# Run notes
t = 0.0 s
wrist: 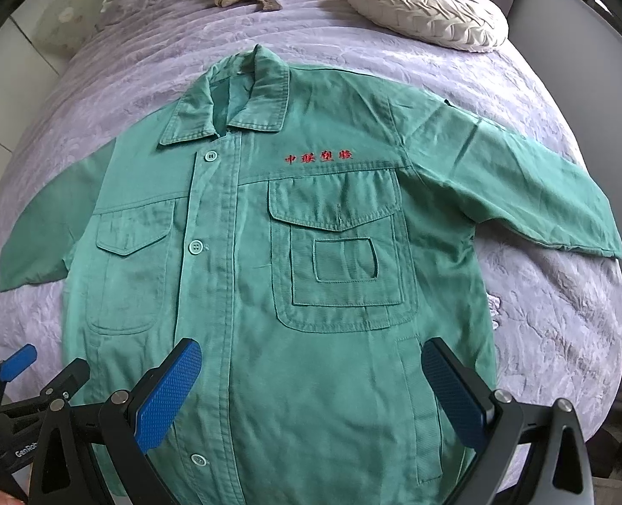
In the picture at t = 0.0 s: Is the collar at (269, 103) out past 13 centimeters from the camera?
Yes.
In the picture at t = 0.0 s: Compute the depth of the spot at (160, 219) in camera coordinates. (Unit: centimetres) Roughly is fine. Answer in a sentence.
I'd estimate 24 centimeters.
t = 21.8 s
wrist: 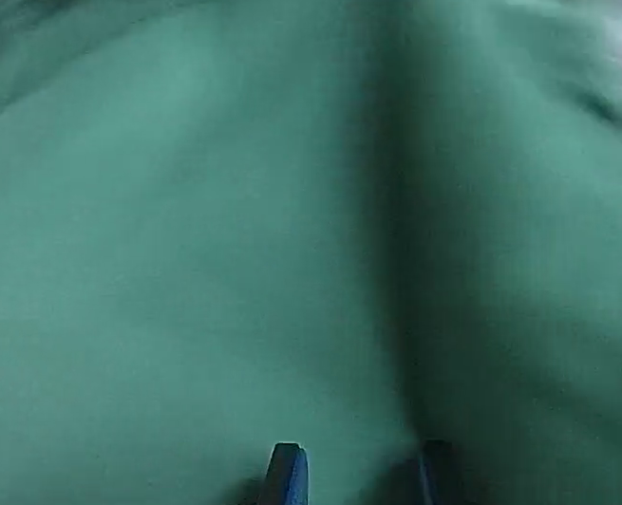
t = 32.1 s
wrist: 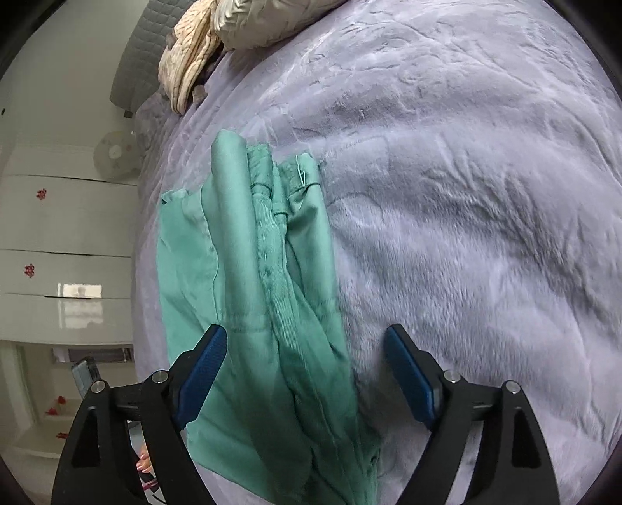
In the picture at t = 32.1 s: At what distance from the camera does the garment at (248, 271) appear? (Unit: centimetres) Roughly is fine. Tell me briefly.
Around 14 centimeters.
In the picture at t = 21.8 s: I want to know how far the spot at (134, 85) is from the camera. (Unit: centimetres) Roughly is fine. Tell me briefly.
Estimated at 20 centimeters.
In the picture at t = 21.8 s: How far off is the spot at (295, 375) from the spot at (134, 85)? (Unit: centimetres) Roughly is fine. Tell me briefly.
Somewhere around 12 centimeters.
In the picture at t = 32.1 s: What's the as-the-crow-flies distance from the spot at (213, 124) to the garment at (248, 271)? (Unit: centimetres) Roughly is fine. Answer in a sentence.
The distance is about 34 centimeters.
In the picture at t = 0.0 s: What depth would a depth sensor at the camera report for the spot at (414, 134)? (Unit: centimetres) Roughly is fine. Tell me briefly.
25 centimeters, roughly.
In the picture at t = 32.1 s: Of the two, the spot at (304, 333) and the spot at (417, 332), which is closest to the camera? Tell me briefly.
The spot at (417, 332).
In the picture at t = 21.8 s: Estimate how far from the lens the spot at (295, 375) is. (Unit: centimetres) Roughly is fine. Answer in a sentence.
It's roughly 14 centimeters from the lens.
